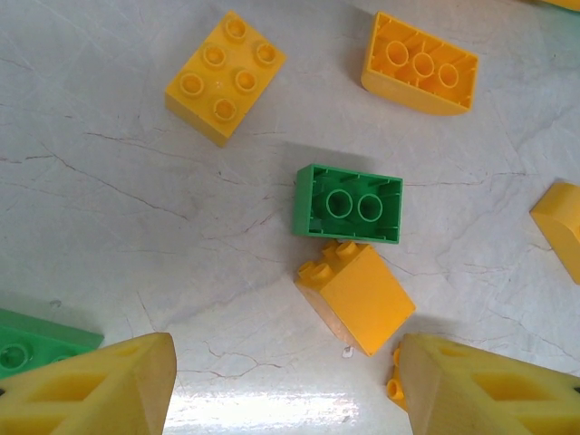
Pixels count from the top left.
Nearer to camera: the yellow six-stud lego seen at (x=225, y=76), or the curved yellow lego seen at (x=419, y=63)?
The yellow six-stud lego is the nearer one.

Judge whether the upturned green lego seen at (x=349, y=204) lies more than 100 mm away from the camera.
Yes

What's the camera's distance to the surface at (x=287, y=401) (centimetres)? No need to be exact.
It's 17 cm away.

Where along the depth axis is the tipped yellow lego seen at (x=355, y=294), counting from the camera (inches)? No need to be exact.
It's 6 in away.

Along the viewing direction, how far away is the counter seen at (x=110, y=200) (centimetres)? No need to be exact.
That's 15 cm.

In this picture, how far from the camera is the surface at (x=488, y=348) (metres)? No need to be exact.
0.21 m from the camera.

